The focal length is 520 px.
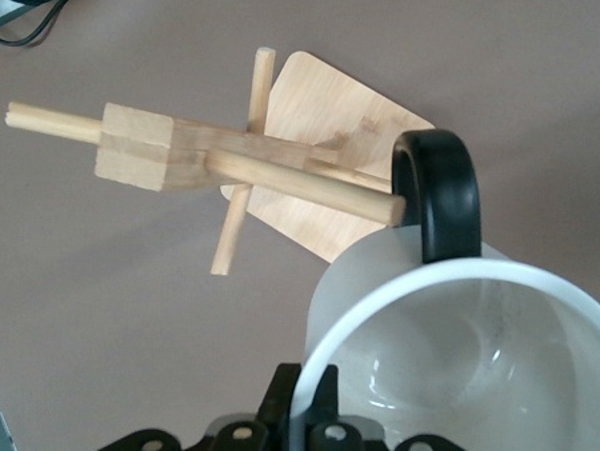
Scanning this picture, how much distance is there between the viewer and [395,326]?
214 millimetres

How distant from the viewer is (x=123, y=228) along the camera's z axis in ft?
1.840

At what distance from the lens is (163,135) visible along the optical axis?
173mm

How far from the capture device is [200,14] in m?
0.516

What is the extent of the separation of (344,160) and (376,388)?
300mm

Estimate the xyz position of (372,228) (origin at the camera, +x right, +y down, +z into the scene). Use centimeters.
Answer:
(6.9, 0.3, 48.3)

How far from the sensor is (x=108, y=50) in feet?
1.784

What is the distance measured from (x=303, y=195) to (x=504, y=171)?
1.124 feet

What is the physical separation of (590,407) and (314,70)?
397 millimetres

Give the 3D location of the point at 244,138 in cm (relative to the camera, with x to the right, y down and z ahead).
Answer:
(-2.5, -4.0, 23.6)

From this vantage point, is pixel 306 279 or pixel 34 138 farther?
pixel 34 138

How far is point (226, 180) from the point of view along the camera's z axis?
0.206 metres

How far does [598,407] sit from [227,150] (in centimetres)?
15.2

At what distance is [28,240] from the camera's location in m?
0.589

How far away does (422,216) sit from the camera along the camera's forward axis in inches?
5.14

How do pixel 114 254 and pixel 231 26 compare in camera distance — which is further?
pixel 114 254

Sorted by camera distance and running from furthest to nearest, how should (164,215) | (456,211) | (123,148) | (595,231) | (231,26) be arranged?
(164,215)
(231,26)
(595,231)
(123,148)
(456,211)
